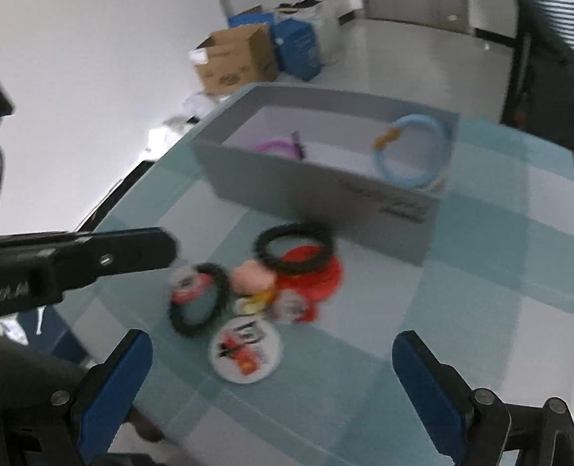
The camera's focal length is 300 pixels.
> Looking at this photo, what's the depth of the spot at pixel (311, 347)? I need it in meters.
0.163 meters.
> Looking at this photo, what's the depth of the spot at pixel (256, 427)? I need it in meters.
0.138 meters.
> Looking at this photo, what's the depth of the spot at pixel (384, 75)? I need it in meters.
1.208 meters.
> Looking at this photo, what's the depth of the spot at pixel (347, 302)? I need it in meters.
0.177 meters.
